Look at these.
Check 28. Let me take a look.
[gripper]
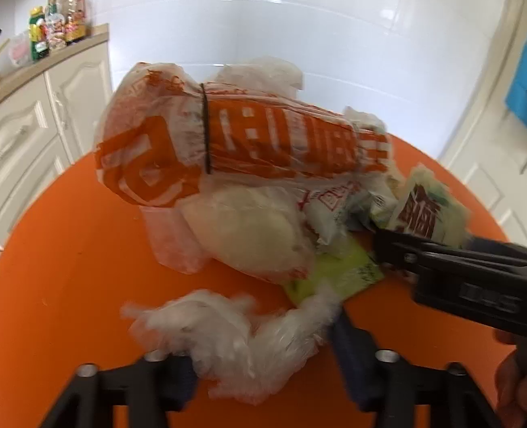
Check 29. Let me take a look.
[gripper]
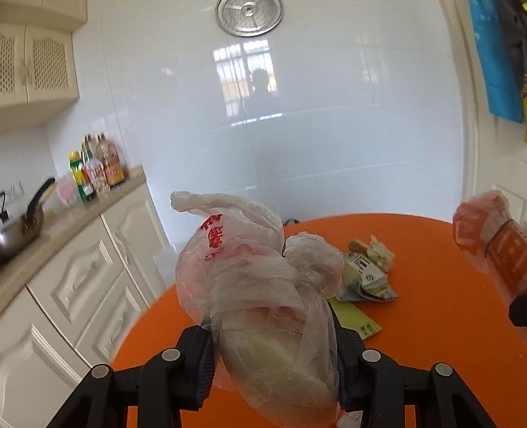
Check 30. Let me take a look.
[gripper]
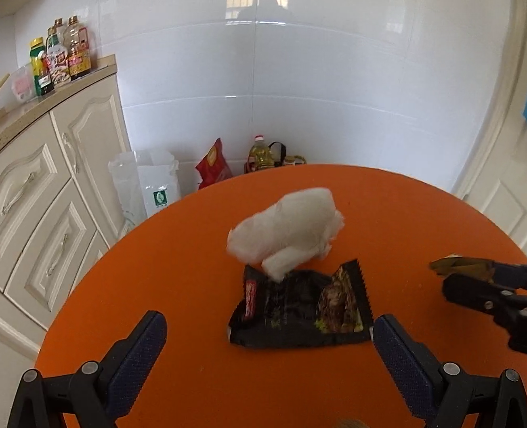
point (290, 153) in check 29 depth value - 120 centimetres
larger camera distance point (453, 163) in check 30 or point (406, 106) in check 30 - Point (453, 163) in check 30
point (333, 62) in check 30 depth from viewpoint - 80 centimetres
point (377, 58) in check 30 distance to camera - 76 centimetres
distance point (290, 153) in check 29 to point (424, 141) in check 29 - 78 centimetres
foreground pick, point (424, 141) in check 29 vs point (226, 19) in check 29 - Point (226, 19) in check 29
